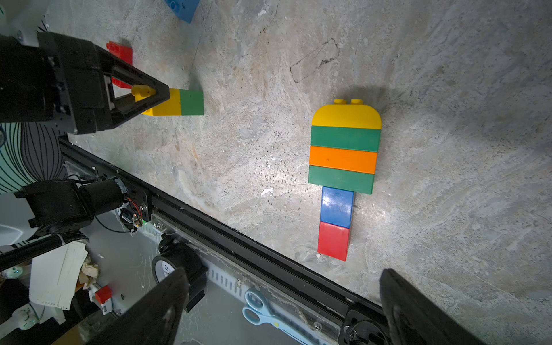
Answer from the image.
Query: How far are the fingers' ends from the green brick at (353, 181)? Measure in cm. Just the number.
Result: 12.4
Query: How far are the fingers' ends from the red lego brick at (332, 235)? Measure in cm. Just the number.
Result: 13.0
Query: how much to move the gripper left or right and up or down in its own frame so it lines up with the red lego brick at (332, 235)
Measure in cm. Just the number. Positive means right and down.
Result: [5.5, 6.6]
